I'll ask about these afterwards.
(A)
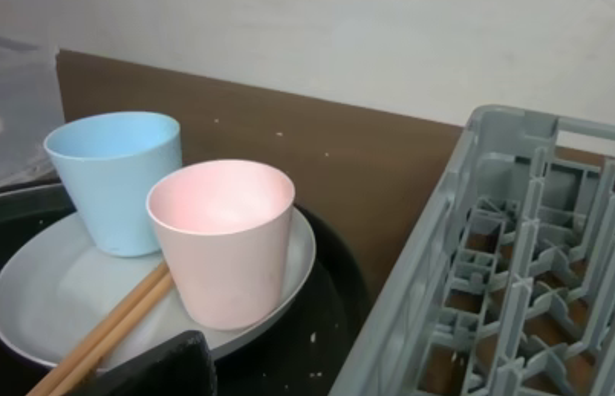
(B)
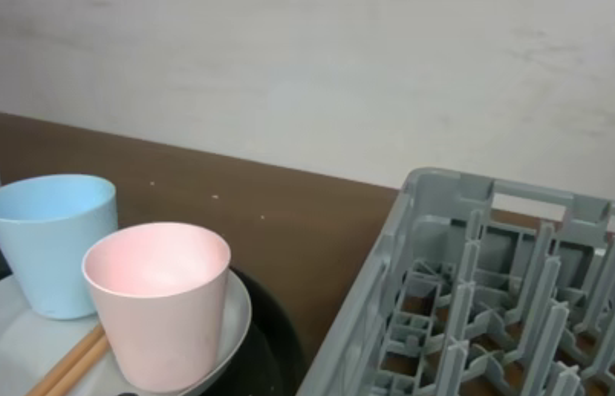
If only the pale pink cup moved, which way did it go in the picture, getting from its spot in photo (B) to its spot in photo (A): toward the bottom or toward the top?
toward the top

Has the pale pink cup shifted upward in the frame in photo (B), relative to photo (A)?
no

